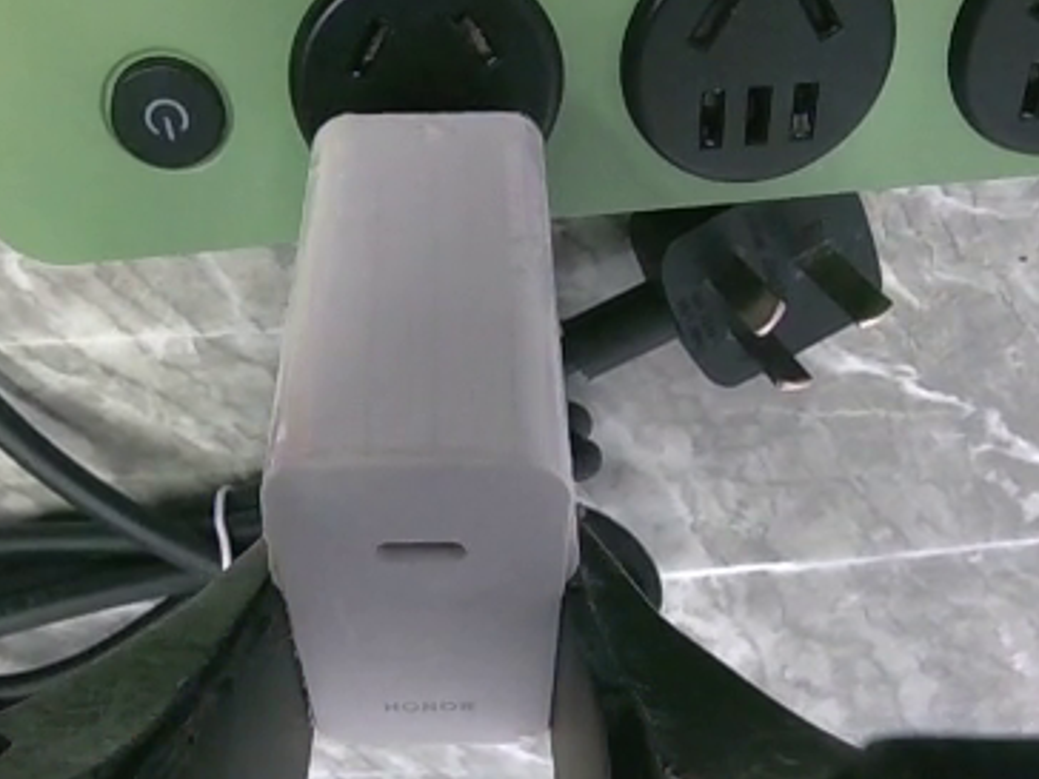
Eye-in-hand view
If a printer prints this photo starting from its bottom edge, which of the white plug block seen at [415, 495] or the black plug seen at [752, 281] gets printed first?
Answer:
The white plug block.
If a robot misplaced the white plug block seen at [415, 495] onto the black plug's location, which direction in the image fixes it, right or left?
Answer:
Left.
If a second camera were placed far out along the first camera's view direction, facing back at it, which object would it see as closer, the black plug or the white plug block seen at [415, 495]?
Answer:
The black plug.
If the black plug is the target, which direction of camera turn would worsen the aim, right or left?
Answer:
Left.
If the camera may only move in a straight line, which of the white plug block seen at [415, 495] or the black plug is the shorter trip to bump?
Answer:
The white plug block.
